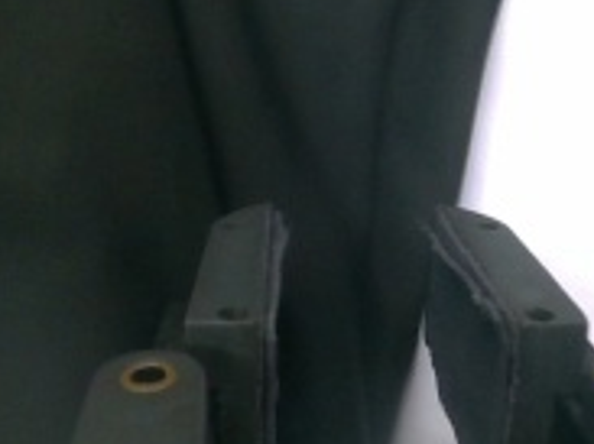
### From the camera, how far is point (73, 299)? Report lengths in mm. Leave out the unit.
136

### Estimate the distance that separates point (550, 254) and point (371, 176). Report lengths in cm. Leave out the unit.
4.0

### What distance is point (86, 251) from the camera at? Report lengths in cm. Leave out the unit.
14.2

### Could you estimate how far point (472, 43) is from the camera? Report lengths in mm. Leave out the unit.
165

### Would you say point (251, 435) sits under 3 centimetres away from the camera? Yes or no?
No.

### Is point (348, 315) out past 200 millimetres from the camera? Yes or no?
No.

